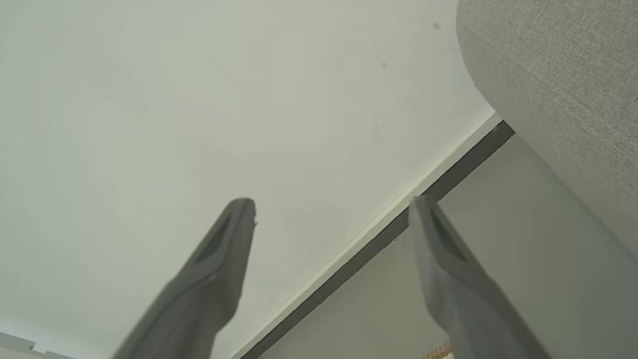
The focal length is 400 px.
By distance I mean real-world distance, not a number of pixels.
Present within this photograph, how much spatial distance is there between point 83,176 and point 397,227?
0.596m

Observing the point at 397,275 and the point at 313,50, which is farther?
the point at 397,275

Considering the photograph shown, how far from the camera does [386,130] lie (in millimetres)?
670

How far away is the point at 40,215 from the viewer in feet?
2.469

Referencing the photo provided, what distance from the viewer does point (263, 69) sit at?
60.4 cm

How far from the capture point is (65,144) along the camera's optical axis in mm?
669

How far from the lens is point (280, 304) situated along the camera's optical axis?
935 millimetres

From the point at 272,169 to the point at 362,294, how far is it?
13.52 inches

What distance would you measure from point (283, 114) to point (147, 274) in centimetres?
49.0

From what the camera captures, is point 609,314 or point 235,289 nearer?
point 235,289

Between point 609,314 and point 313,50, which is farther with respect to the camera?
point 313,50

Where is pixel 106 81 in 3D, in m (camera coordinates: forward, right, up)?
(0.608, -0.321, 0.148)

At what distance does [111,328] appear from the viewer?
96.2cm

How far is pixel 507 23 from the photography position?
309 mm

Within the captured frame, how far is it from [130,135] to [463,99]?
21.94 inches

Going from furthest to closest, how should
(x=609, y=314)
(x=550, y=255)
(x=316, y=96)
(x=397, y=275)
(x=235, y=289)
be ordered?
(x=397, y=275) → (x=316, y=96) → (x=550, y=255) → (x=609, y=314) → (x=235, y=289)

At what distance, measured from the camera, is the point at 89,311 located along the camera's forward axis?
3.028 ft

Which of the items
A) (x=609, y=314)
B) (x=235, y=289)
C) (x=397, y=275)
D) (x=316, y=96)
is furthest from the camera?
(x=397, y=275)

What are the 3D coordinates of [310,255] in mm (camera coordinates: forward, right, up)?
(841, -20, -164)

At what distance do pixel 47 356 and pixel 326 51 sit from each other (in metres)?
0.972

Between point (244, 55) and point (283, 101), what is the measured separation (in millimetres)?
90

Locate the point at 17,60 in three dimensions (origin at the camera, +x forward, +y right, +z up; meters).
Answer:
(0.585, -0.439, 0.173)

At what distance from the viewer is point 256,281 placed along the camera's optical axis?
881 millimetres
